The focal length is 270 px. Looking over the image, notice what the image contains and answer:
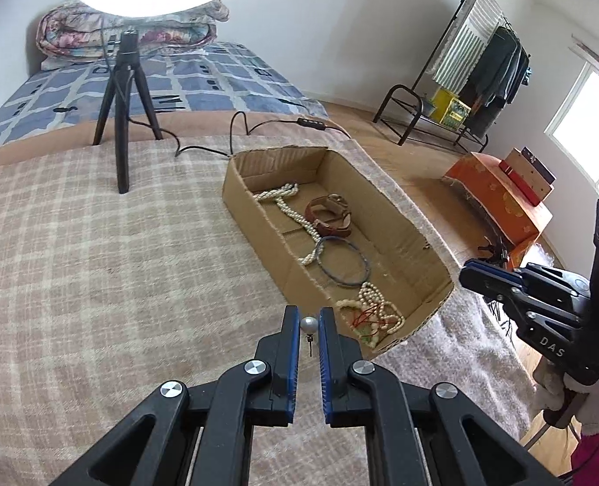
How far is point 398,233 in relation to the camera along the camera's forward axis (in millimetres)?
334

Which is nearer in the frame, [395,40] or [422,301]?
[422,301]

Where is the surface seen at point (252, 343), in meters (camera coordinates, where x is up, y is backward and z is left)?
(-0.088, -0.225, 0.042)

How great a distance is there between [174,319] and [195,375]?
0.052 metres

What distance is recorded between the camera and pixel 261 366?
0.254ft

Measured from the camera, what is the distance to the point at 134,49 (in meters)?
0.215

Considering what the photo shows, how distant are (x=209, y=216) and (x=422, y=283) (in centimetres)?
27.3

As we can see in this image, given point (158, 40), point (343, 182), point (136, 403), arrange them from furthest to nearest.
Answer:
point (158, 40) > point (343, 182) > point (136, 403)

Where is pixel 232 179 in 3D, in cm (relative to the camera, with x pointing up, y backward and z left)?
(6.8, -28.0, 7.2)

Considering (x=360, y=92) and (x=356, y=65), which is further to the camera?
(x=360, y=92)

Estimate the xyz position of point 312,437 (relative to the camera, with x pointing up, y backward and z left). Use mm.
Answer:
(-163, -184, -10)

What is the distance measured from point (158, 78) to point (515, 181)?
2.021 metres

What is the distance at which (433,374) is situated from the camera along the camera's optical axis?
25.6 centimetres

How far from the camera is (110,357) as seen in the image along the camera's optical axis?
6.62 inches

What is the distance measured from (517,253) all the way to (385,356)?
149.0 cm

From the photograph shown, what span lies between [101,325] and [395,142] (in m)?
1.922

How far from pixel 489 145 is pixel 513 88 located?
94.2 cm

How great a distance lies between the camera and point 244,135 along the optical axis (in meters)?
0.449

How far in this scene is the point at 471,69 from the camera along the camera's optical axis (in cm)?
148.7

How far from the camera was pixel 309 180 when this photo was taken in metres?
0.400

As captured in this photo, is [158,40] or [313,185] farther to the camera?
[158,40]

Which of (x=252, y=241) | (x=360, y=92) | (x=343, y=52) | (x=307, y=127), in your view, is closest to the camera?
(x=252, y=241)

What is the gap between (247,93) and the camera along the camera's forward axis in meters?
0.643
